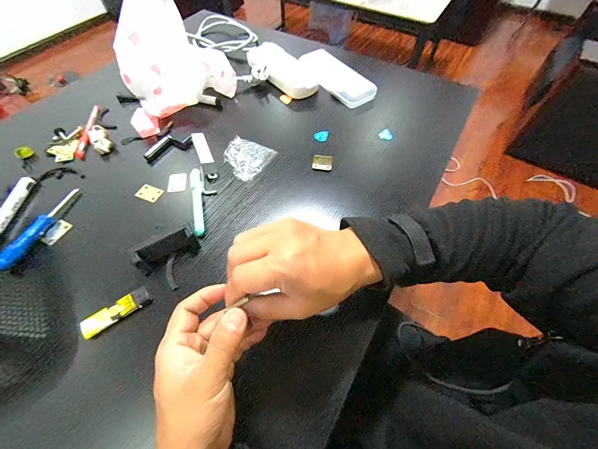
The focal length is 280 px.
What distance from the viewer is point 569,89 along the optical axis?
109.6cm

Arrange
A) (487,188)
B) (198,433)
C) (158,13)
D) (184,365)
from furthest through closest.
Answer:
(487,188) → (158,13) → (184,365) → (198,433)

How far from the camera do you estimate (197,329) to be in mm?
250

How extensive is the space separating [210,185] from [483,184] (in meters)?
1.27

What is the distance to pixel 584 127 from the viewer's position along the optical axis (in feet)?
3.74

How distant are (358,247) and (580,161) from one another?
1613 millimetres

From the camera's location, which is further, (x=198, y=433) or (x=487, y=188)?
(x=487, y=188)

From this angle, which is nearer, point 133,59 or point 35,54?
point 133,59

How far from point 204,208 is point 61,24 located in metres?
2.48

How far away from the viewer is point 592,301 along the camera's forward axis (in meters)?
0.21

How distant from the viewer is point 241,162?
47.5 centimetres

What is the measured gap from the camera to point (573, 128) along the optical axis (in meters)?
1.18

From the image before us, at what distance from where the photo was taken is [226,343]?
0.690 feet

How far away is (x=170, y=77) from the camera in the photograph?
0.54 m

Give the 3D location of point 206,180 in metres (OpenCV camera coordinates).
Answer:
(-0.151, -0.071, 0.454)

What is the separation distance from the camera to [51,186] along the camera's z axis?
458mm

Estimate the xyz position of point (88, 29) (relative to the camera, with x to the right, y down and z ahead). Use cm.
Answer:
(-149.0, -138.2, 197.5)

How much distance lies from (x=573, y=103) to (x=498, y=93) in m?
0.74

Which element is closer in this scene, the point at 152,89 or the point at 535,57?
the point at 152,89

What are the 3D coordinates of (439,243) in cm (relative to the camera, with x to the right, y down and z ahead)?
(13.1, 1.8, 25.9)

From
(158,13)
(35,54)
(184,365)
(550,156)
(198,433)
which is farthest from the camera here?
(35,54)

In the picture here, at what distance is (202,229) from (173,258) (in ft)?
0.18

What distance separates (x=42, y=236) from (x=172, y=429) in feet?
1.20
